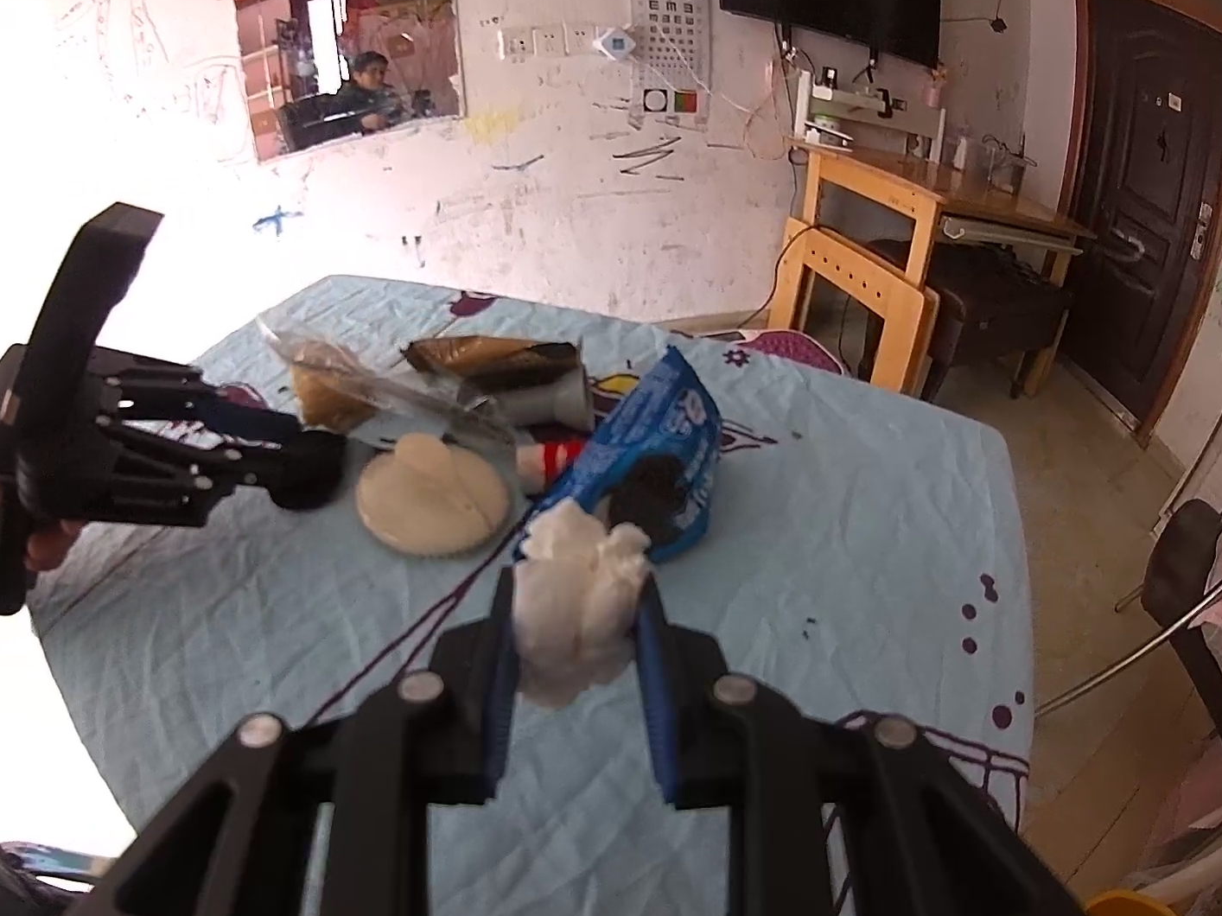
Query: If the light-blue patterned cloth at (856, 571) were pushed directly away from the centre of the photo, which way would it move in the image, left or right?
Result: right
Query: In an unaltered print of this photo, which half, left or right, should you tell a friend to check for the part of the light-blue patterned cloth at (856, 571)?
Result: right
